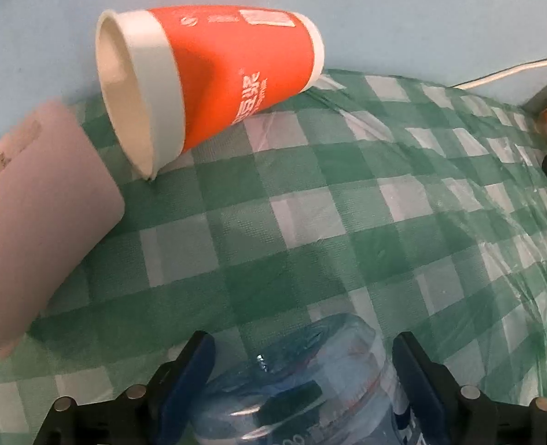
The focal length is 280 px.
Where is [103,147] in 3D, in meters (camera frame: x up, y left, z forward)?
(0.050, 0.107, 0.151)

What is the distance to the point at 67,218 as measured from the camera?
0.284ft

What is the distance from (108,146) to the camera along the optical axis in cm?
15.1

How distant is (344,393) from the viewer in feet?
0.23

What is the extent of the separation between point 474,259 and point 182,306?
0.628ft

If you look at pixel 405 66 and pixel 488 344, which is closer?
pixel 488 344

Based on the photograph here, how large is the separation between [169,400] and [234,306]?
0.213 ft

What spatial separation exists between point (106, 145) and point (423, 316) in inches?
8.64

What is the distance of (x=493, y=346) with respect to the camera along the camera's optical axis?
14.1cm

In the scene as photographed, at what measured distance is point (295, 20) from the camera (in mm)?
129

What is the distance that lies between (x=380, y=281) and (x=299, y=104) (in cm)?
12.9

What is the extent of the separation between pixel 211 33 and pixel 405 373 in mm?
153

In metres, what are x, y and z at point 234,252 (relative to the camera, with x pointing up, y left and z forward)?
(-0.015, 0.019, 0.139)

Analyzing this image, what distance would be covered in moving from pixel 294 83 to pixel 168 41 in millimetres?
79

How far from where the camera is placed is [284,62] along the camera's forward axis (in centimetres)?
12.9

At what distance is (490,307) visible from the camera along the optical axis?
0.499 feet

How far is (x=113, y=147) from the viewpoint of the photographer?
5.97 inches

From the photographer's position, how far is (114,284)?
0.12m

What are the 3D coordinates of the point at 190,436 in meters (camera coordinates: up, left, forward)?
(-0.098, 0.042, 0.101)

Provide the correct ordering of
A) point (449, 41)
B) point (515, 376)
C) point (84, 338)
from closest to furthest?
point (84, 338), point (515, 376), point (449, 41)

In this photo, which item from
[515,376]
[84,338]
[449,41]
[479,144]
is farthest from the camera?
[479,144]

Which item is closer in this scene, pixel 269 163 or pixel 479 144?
pixel 269 163

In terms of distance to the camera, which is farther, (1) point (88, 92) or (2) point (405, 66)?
(2) point (405, 66)
